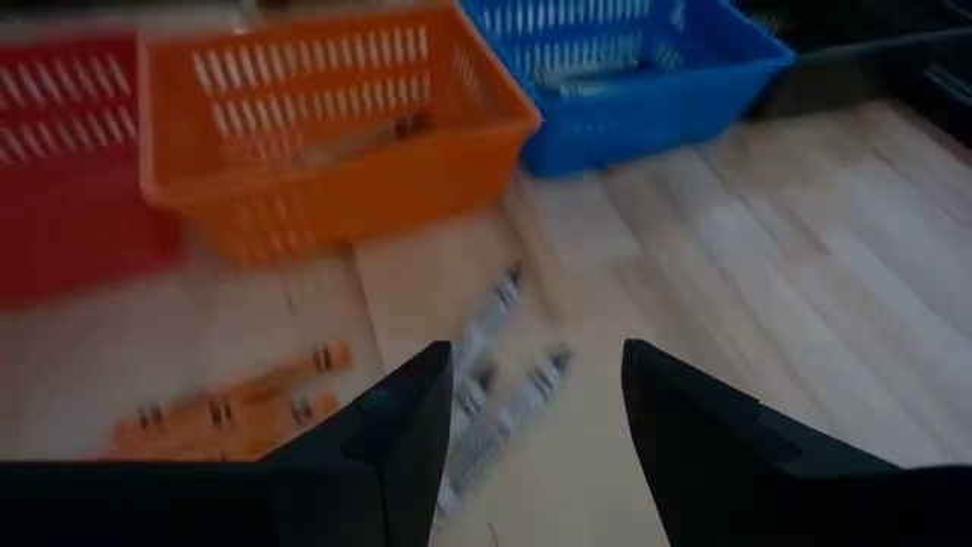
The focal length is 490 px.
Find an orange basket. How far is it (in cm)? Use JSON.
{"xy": [339, 126], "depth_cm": 27.9}
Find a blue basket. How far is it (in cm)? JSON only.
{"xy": [684, 61], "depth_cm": 31.6}
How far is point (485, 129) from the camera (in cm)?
20.3
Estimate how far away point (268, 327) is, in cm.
20.4
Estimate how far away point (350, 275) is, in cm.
22.3
